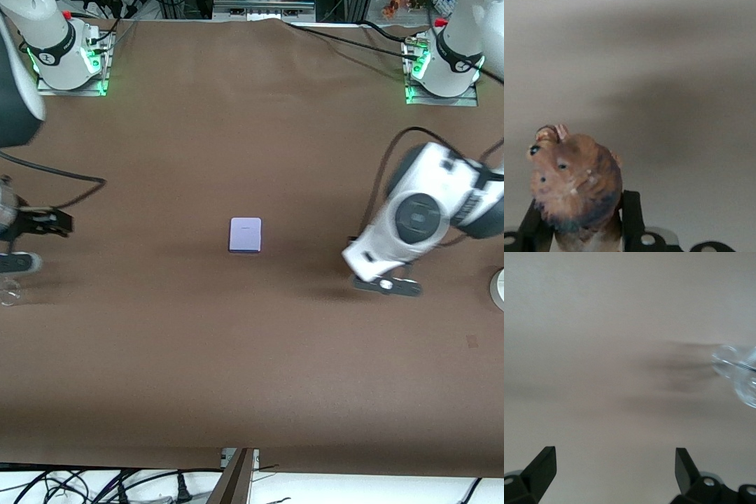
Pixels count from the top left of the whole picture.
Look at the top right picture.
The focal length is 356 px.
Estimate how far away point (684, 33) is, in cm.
25.2
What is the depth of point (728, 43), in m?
0.252
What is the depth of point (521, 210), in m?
0.306
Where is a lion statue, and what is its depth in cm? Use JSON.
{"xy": [576, 189], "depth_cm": 12.1}
